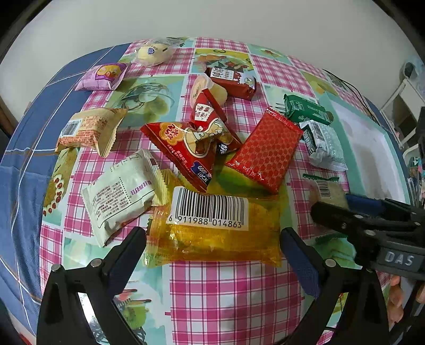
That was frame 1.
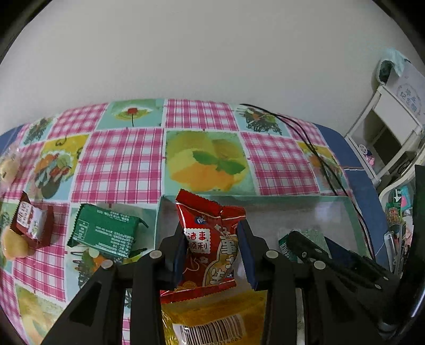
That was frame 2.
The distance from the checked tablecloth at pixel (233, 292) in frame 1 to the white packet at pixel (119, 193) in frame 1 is one hundred twenty-seven millimetres.
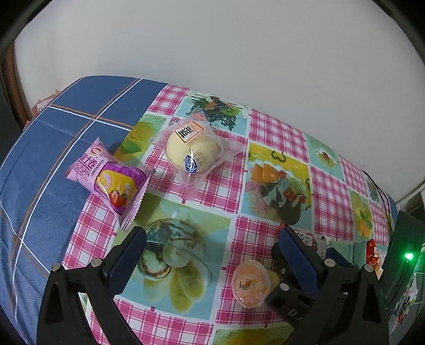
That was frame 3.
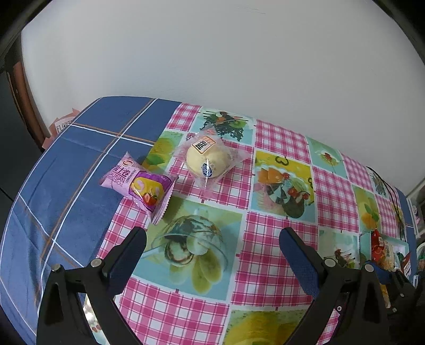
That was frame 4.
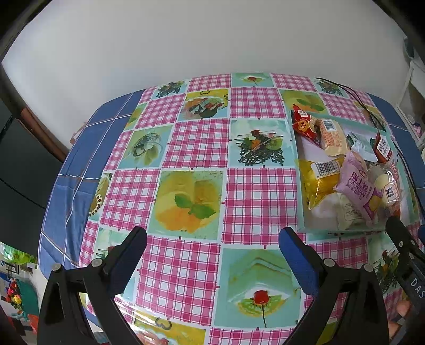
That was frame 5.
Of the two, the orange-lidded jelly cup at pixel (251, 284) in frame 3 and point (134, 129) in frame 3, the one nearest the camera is the orange-lidded jelly cup at pixel (251, 284) in frame 3.
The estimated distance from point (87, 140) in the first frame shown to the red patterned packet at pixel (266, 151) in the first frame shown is one hundred eighty-two millimetres.
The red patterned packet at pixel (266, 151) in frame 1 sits one hundred sixty-one millimetres from the camera.
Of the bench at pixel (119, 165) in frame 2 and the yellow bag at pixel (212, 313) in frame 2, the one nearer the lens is the yellow bag.
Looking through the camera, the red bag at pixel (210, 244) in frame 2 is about ninety-seven millimetres away.
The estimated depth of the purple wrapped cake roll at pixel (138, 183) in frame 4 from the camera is one hundred seventy-five millimetres.
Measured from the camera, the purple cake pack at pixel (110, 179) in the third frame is one hundred twenty-seven millimetres away.
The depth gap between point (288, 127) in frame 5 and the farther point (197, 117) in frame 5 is fifty-four millimetres.
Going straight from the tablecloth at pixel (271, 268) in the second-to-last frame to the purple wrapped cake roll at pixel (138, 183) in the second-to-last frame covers one hundred ninety-two millimetres.
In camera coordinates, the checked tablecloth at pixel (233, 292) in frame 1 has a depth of one hundred fifteen millimetres.
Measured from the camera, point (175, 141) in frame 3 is one hundred sixty-one millimetres away.
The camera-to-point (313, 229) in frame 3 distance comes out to one hundred ninety-five millimetres.
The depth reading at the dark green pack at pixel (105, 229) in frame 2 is one hundred twenty-one millimetres.
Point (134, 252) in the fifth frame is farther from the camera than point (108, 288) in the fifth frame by thirty-two millimetres.
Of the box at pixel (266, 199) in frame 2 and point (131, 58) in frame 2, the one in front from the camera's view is the box at pixel (266, 199) in frame 2.
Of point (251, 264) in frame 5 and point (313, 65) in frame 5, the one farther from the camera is point (313, 65) in frame 5.
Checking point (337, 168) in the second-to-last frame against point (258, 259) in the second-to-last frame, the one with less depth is point (258, 259) in the second-to-last frame.
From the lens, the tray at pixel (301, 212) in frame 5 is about one hundred eighty-nine millimetres away.
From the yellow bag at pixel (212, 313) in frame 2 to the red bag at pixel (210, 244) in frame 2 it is fifty-nine millimetres.
